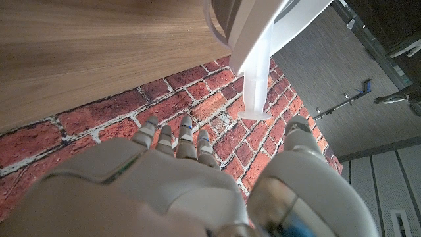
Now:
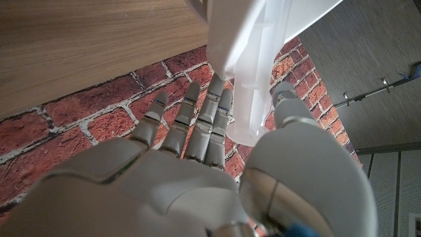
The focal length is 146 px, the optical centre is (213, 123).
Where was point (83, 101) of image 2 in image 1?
[94, 111]
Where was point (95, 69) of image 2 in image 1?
[109, 81]
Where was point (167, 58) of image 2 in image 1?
[168, 75]
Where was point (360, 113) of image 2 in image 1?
[333, 124]
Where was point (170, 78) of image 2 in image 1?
[171, 92]
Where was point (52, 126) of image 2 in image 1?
[64, 135]
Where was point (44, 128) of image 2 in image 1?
[57, 137]
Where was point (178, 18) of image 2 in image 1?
[182, 41]
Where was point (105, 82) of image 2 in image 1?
[114, 95]
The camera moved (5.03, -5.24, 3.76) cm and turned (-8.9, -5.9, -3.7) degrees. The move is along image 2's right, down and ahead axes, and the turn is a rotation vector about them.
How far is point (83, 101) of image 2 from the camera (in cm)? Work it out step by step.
In image 1: (94, 111)
Lens distortion: small
Without the rotation = (94, 111) rotated by (8.9, 5.9, 3.7) degrees = (116, 83)
Shift in x = 116 − 83 = 33 px
Pixels from centre = 116 − 213 = -97 px
Depth = (focal length × move right − pixels from centre × move ahead) ÷ shift = (146 × 5.03 − (-97) × 3.76) ÷ 33 = (734.38 − (-364.72)) ÷ 33 = 1099.1 ÷ 33 = 33.3 cm
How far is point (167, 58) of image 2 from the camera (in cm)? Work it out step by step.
In image 1: (168, 75)
Lens distortion: small, but non-square pixels can throw off triangulation
Depth ≈ 44.9 cm
